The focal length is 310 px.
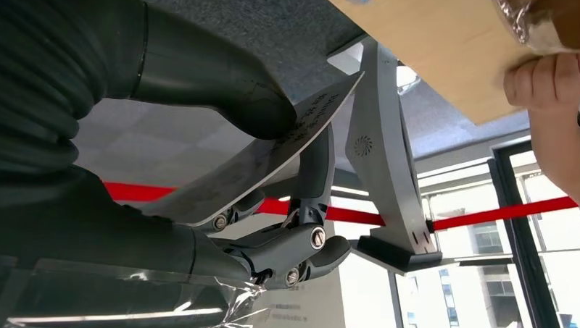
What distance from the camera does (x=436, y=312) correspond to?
3491 mm

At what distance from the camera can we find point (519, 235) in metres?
2.915

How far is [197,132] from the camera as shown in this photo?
2.343 m

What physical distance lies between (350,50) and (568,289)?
2988 millimetres

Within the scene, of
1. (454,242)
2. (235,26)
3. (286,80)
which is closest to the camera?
(235,26)

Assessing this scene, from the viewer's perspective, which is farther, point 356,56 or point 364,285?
point 364,285

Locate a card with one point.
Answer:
(276, 156)

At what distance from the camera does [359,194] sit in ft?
12.394

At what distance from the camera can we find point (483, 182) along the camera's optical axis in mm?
3495

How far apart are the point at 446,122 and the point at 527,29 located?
2746mm

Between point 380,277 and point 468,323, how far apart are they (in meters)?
0.999

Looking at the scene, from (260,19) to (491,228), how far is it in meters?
3.301

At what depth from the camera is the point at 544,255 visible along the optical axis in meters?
2.855

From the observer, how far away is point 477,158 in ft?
10.438

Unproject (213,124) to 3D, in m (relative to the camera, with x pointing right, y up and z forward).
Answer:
(-0.550, 0.282, 2.260)

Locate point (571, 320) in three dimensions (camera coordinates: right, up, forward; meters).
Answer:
(2.451, -1.363, 2.655)

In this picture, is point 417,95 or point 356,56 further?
point 417,95

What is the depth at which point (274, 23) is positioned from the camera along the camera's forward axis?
1360 mm
